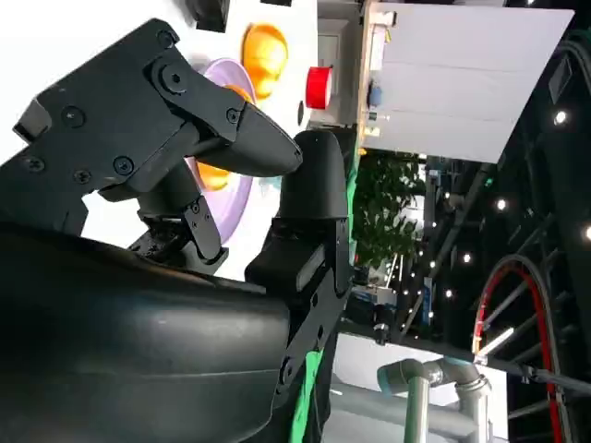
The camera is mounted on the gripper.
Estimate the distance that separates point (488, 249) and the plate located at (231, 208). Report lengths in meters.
~5.14 m
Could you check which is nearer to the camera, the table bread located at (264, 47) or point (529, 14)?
the table bread located at (264, 47)
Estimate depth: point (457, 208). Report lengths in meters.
~4.99 m
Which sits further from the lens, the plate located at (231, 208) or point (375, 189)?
point (375, 189)
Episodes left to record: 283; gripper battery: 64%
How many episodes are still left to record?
283 episodes
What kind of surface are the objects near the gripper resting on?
They are resting on a plain white surface, like a tabletop.
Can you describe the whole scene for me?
A black robot gripper reaches over a white surface holding a purple plate and some golden-orange items that look like bread. The view is turned sideways, with a white panel, green foliage and a robot arm in the background. The space beyond has a dark ceiling dotted with small bright lights.
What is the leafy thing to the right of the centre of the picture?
It is a green plant with lots of leaves.
